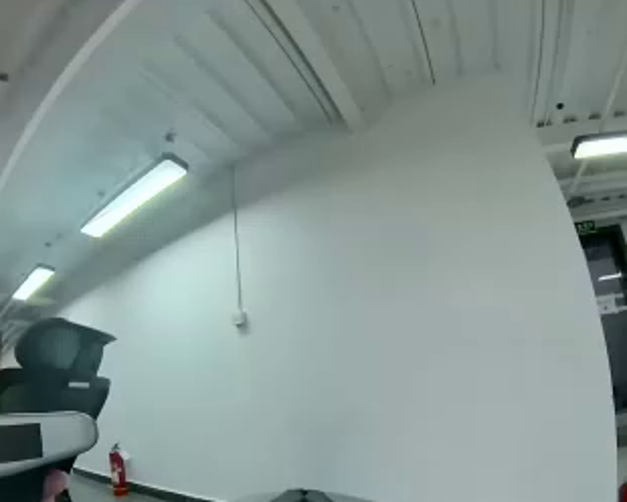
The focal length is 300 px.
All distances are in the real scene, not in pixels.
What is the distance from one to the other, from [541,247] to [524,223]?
142 mm

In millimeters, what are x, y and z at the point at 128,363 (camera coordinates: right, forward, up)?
(-1637, 2308, -895)

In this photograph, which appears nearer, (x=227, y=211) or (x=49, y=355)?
(x=49, y=355)

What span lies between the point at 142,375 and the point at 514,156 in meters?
2.955

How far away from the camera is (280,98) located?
6.330 feet

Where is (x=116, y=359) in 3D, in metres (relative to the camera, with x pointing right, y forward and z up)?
(-1.842, 2.417, -0.899)

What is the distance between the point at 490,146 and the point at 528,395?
4.183 feet

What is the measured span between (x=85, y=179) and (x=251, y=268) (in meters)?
1.558

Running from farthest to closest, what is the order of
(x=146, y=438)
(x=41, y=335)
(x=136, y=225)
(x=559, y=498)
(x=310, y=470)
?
(x=136, y=225), (x=146, y=438), (x=310, y=470), (x=559, y=498), (x=41, y=335)

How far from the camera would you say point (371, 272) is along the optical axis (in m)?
1.602

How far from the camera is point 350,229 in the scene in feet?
5.726

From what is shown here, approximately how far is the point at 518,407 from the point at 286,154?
2.037 m

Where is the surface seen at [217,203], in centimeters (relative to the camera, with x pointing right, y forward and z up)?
(-72.2, 234.4, 37.7)

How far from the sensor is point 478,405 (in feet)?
3.748

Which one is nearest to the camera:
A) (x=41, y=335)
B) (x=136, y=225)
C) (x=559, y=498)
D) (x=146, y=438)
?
(x=41, y=335)

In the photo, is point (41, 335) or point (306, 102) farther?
point (306, 102)

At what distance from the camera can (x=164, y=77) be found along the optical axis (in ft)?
5.427

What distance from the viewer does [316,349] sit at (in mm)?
1584

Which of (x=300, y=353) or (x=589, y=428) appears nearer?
(x=589, y=428)

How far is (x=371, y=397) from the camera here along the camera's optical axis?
1363 mm

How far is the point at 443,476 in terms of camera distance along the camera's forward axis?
3.529 ft

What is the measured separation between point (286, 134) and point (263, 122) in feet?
0.626

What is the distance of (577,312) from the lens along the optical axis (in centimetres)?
110.4
